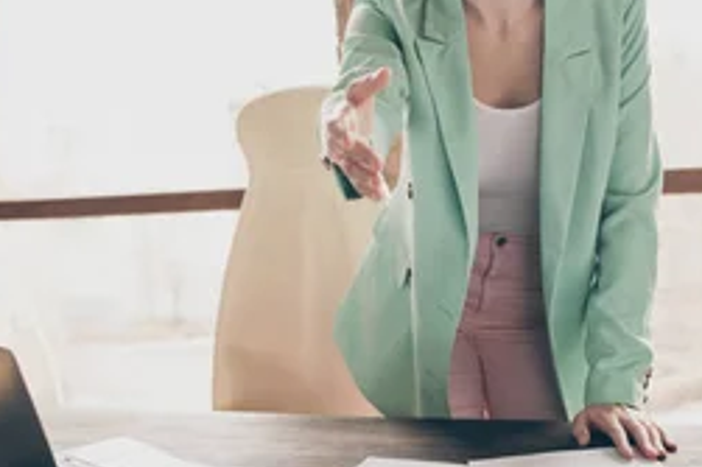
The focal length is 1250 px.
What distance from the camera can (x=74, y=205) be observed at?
4.17 meters

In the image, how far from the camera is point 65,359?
429cm

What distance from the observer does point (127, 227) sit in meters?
4.13

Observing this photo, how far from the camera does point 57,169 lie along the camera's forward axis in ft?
13.8

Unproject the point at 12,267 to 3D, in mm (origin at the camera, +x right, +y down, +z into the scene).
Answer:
(-1169, 113, 4333)

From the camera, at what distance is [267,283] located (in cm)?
220

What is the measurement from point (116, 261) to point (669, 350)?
5.90 ft

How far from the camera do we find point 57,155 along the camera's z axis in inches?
166

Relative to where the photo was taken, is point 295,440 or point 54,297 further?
point 54,297

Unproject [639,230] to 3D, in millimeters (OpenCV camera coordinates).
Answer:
(428, -5, 1854)

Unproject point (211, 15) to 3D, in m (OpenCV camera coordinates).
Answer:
(-0.45, -0.70, 3.94)

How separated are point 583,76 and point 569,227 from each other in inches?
9.0

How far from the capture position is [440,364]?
1.90m

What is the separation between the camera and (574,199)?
6.10ft

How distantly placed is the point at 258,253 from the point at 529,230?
20.7 inches

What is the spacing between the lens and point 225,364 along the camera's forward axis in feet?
7.26

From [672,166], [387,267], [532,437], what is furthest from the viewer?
[672,166]

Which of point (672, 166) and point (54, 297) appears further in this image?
point (54, 297)

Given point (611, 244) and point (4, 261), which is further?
point (4, 261)

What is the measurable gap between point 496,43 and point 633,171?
313 mm

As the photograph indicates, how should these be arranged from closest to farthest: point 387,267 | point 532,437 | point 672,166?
point 532,437, point 387,267, point 672,166

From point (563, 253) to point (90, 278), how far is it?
8.68 feet

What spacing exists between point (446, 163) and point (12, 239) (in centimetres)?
276
